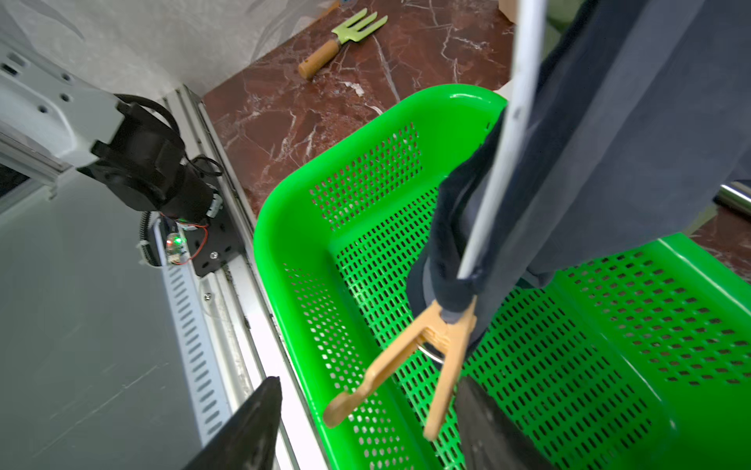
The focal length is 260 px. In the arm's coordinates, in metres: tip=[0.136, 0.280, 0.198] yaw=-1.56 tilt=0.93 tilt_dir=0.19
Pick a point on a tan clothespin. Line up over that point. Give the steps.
Tan clothespin: at (428, 328)
Spot straight below the gripper: (376, 385)
Error right in the picture ≈ 0.022 m
Error up in the picture ≈ 0.020 m
Picture right, in the arm's axes = (cos(yaw), sin(yaw)) = (cos(-1.56), sin(-1.56)) = (0.011, -1.000)
Picture up, in the arm's axes = (-sin(yaw), cos(yaw)) = (1.000, 0.011)
Move = error right × picture right + error up × picture up = 0.022 × (0.011, -1.000) + 0.020 × (1.000, 0.011) = (0.020, -0.022) m
Goal = tip + move = (0.136, 0.280) + (0.020, -0.022) = (0.156, 0.258) m
Length of the move = √(0.020² + (-0.022)²) = 0.030 m
Already lined up (within 0.02 m)? 0.030 ≥ 0.02, so no
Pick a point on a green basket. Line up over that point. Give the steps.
Green basket: at (611, 359)
Spot straight below the gripper: (376, 385)
Error right in the picture ≈ 0.175 m
Error up in the picture ≈ 0.016 m
Picture right, in the arm's axes = (cos(yaw), sin(yaw)) = (cos(-1.56), sin(-1.56)) = (0.011, -1.000)
Picture up, in the arm's axes = (-sin(yaw), cos(yaw)) = (1.000, 0.011)
Move = error right × picture right + error up × picture up = 0.175 × (0.011, -1.000) + 0.016 × (1.000, 0.011) = (0.018, -0.175) m
Goal = tip + move = (0.136, 0.280) + (0.018, -0.175) = (0.154, 0.105) m
Length of the move = √(0.018² + (-0.175)²) = 0.176 m
Already lined up (within 0.02 m)? 0.176 ≥ 0.02, so no
